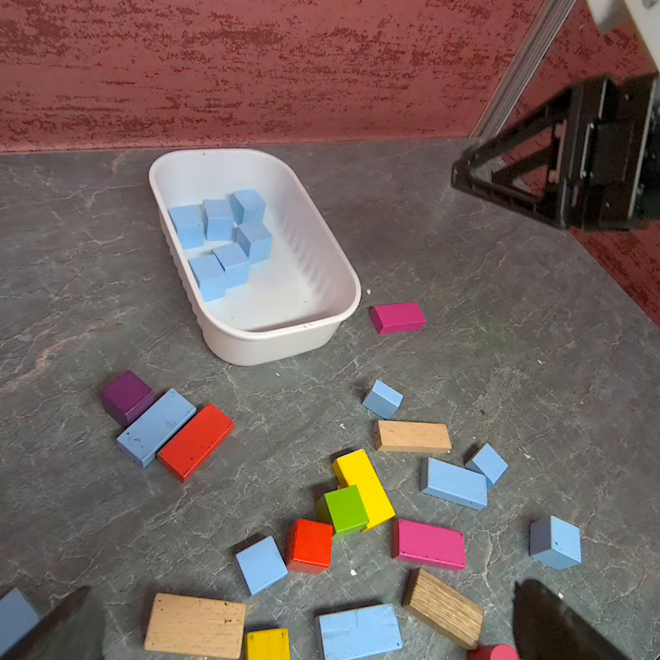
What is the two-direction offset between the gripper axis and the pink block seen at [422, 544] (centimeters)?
10 cm to the right, 19 cm down
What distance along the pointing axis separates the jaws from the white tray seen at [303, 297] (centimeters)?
40 cm
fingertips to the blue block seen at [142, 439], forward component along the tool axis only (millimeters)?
212 mm
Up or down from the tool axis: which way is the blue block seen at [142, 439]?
Down
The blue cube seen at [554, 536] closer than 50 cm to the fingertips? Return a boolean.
True
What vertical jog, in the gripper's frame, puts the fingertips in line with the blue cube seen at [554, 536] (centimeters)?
20 cm down
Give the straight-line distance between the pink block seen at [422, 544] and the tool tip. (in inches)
11 in
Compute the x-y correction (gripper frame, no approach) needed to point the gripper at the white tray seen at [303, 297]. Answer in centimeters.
1 cm to the left, 6 cm down
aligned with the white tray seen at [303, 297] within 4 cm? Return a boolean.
False
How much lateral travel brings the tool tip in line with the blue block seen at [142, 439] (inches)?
5 in to the left
